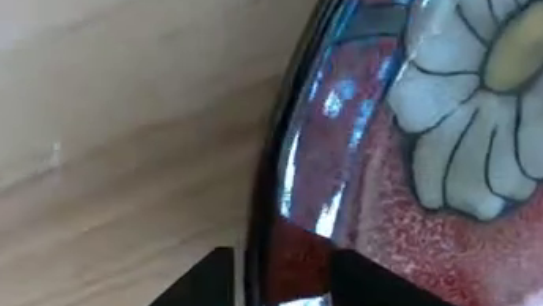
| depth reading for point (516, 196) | 11.3 centimeters |
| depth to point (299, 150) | 9.7 centimeters |
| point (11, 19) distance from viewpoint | 8.9 centimeters |
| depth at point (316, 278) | 10.5 centimeters |
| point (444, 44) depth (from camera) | 10.1 centimeters |
